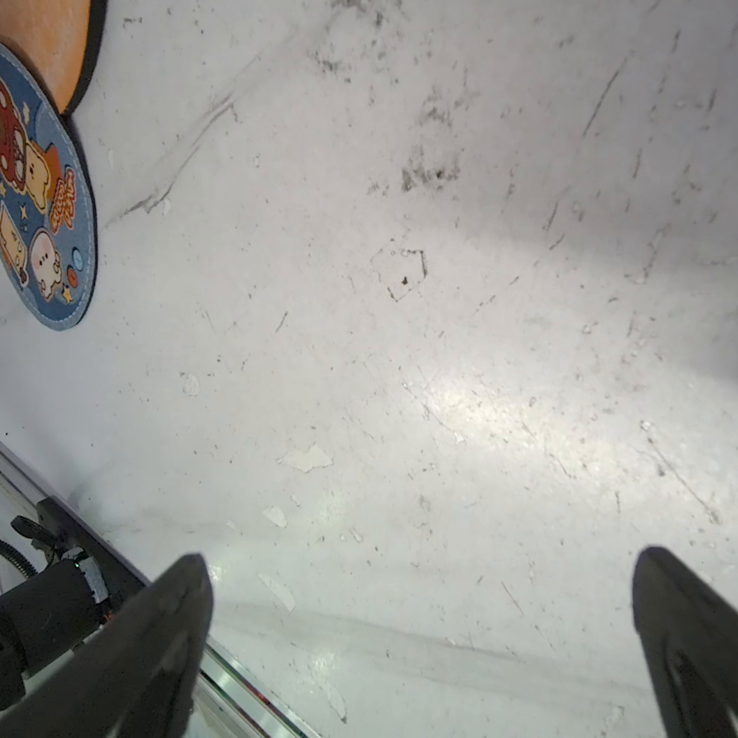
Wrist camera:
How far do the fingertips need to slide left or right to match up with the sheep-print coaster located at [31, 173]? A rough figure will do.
27 centimeters to the left
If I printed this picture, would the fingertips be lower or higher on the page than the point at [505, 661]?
higher
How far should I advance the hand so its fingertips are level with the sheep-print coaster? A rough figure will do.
26 centimeters
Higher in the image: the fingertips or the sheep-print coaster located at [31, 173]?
the sheep-print coaster located at [31, 173]
